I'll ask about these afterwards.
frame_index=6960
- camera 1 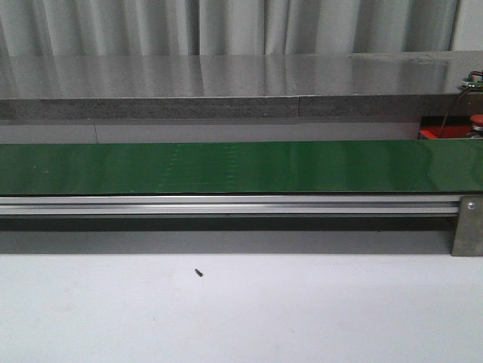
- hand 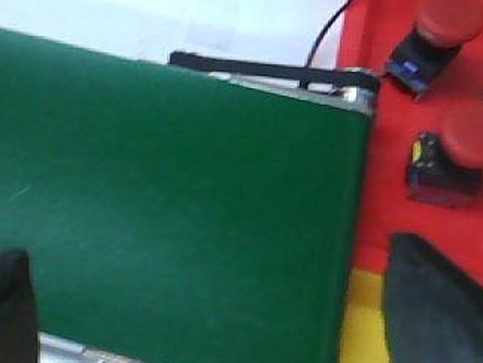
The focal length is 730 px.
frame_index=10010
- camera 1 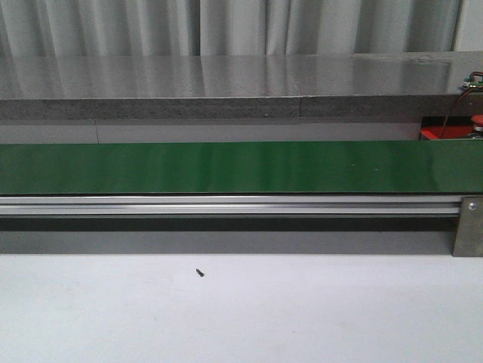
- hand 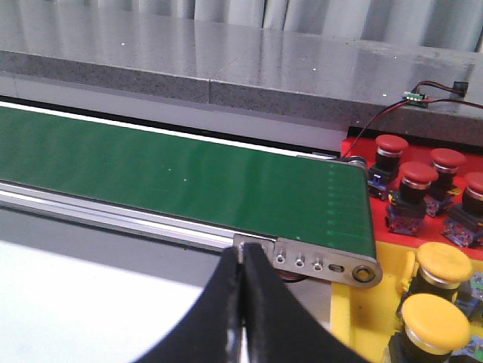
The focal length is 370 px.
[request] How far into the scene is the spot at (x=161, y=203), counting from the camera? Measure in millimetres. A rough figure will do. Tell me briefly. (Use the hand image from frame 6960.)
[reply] The camera is 356mm from the spot at (x=161, y=203).
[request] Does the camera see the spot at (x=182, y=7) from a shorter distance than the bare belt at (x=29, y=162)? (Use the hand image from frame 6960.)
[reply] No
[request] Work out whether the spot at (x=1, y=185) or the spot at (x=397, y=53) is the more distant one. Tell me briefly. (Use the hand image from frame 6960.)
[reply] The spot at (x=397, y=53) is further away.
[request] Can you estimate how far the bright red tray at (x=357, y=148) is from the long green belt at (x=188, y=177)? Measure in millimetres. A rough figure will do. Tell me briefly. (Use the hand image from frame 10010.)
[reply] Around 307mm.
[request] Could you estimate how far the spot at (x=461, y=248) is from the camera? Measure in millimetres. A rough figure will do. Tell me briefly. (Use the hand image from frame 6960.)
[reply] I'd say 438mm.
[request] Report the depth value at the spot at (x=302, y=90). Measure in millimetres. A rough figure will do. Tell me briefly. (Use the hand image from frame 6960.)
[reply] The depth is 383mm.
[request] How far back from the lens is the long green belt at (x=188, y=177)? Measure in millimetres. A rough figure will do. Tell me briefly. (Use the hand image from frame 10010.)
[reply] Roughly 361mm.
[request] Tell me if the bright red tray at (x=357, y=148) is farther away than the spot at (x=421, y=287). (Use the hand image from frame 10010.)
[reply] Yes
